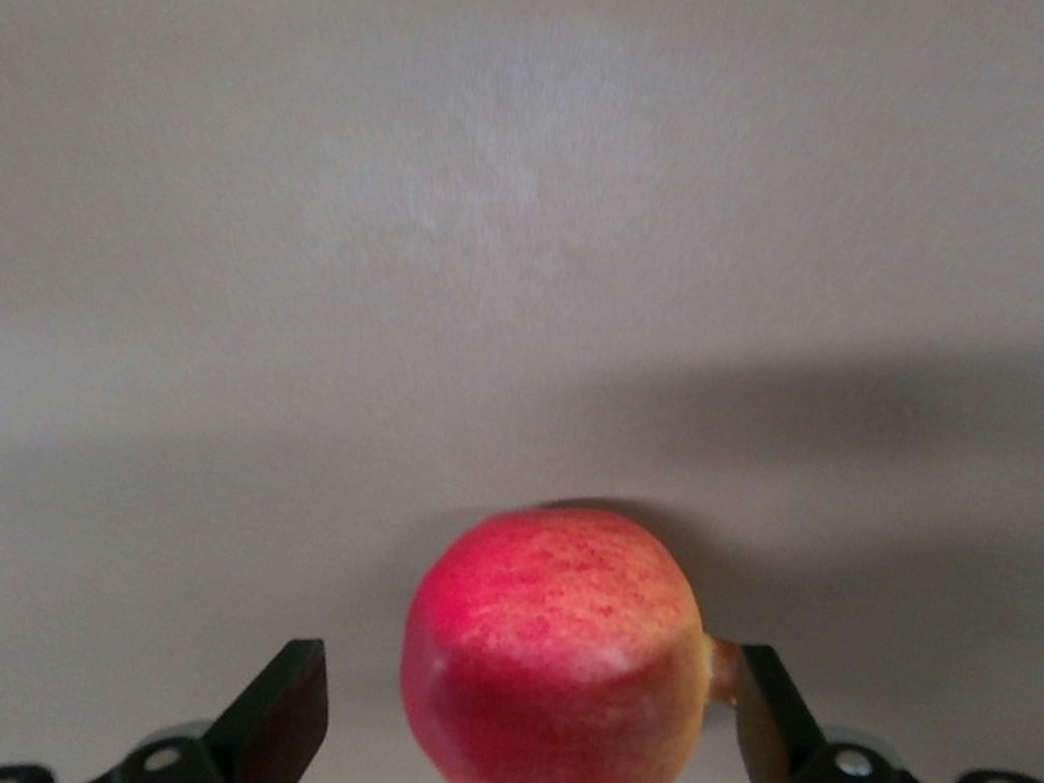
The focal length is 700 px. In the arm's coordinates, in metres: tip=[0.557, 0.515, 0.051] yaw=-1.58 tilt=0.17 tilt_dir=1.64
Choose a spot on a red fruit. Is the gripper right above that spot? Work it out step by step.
Red fruit: at (552, 666)
Spot straight below the gripper: (537, 660)
Gap right in the picture ≈ 0.005 m
Gap up in the picture ≈ 0.003 m
Picture right, in the arm's axes = (cos(yaw), sin(yaw)) = (cos(-1.58), sin(-1.58)) = (-0.009, -1.000)
Picture up, in the arm's axes = (-sin(yaw), cos(yaw)) = (1.000, -0.009)
Move = gap right * picture right + gap up * picture up = 0.005 * (-0.009, -1.000) + 0.003 * (1.000, -0.009) = (0.003, -0.005) m
Goal = tip + move = (0.557, 0.515) + (0.003, -0.005) = (0.560, 0.510) m
Length of the move = sqrt(0.003^2 + (-0.005)^2) = 0.006 m
Lined up (within 0.02 m)? 0.006 < 0.02, so yes
